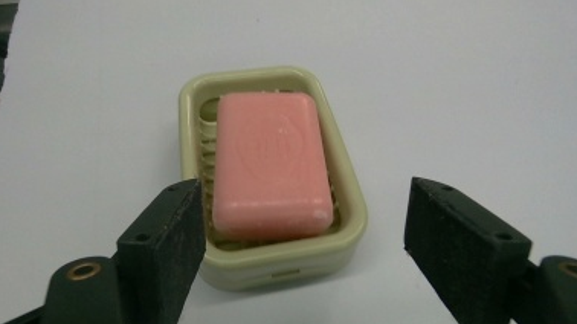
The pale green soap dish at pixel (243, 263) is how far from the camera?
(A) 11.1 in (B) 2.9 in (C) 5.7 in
C
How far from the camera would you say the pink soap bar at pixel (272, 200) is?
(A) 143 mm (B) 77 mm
A
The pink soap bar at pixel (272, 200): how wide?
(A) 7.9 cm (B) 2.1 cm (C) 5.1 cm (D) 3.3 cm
C
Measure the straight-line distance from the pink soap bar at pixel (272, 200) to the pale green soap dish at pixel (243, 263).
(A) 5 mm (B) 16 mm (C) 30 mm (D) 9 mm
C
